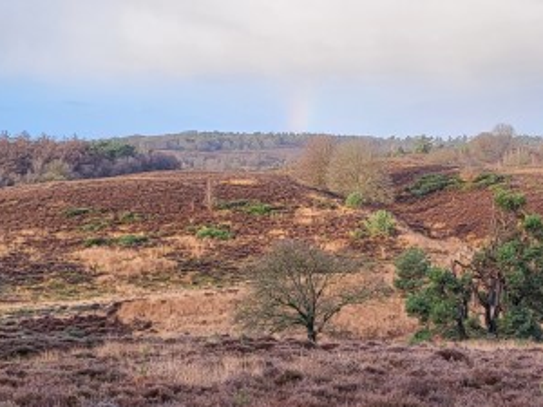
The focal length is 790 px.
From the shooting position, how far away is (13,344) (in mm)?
29710

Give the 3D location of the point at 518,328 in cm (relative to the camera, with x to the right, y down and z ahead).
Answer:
(870, 440, 2709)

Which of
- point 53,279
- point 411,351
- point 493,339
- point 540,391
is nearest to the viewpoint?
point 540,391

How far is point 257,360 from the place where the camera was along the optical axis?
19.3 metres

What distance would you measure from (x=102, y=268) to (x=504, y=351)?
4822cm

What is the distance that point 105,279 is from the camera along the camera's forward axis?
203 ft

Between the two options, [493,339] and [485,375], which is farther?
[493,339]

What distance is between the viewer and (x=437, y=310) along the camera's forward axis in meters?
27.6

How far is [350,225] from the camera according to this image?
7874cm

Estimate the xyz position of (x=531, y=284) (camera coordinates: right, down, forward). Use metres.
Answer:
(9.05, 2.84, 26.77)

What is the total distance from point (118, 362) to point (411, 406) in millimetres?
9564

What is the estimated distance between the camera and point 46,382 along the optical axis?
1584cm

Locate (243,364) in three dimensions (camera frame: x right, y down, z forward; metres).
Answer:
(-0.63, 3.76, 18.45)

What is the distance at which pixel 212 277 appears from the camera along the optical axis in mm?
61211

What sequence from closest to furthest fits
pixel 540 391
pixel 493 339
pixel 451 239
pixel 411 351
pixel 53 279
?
1. pixel 540 391
2. pixel 411 351
3. pixel 493 339
4. pixel 53 279
5. pixel 451 239

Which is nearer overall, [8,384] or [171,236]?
[8,384]

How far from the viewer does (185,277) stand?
61.9 metres

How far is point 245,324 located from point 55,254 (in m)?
44.5

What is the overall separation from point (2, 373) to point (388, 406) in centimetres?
903

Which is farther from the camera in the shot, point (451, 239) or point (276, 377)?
point (451, 239)

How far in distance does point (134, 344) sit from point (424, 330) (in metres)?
10.9

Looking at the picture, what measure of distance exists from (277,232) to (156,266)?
16.2m

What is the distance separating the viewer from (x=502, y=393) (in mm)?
14265
